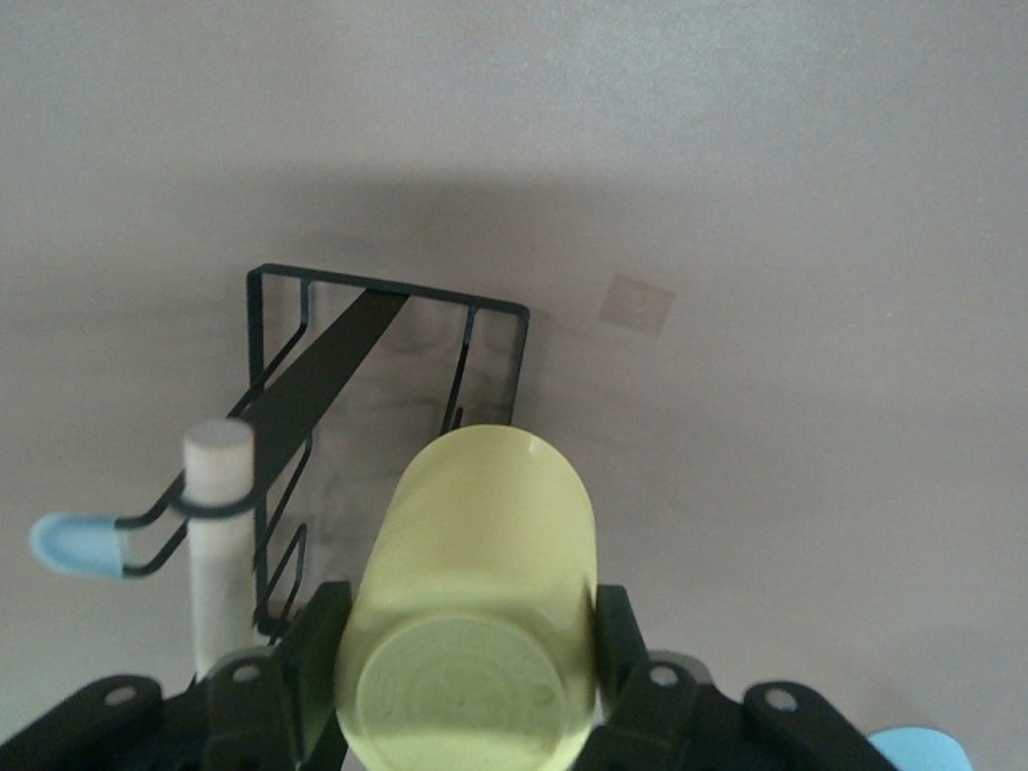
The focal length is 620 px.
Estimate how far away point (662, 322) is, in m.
0.29
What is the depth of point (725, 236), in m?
0.27
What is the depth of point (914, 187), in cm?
26.1
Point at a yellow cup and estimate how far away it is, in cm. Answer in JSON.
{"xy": [474, 619], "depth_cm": 12.6}
